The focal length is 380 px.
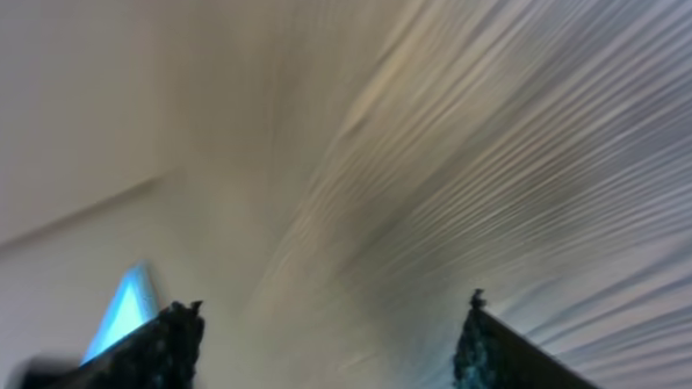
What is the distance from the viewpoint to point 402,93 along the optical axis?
9.08 inches

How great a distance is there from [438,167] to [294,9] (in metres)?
0.151

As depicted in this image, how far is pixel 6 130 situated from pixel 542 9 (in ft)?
2.237

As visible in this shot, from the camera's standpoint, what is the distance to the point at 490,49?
179 mm

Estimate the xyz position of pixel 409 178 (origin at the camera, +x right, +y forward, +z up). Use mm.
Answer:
(44, 262, 11)

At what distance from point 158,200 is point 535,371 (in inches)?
39.36

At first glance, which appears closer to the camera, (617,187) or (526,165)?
(617,187)

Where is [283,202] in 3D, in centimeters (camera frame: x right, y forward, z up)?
(-7.1, 43.0, -0.9)

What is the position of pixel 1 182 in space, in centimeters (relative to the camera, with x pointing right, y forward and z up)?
(-56.2, 59.2, 1.9)

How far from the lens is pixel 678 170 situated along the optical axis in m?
0.150

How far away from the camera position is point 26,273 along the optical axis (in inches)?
30.28

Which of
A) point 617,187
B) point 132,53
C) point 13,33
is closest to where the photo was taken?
point 617,187

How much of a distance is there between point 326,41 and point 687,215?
214mm

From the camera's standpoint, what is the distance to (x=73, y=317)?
75.9 centimetres

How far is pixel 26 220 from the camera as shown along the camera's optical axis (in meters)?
0.697

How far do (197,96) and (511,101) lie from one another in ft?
1.312

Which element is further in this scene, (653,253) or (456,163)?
(456,163)

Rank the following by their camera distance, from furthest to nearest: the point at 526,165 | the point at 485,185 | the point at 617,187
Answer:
1. the point at 485,185
2. the point at 526,165
3. the point at 617,187

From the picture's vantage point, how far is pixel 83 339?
29.37 inches

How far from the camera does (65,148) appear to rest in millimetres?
619

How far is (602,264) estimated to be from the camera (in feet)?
0.628

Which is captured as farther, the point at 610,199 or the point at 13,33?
the point at 13,33

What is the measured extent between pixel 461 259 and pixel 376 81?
0.437ft
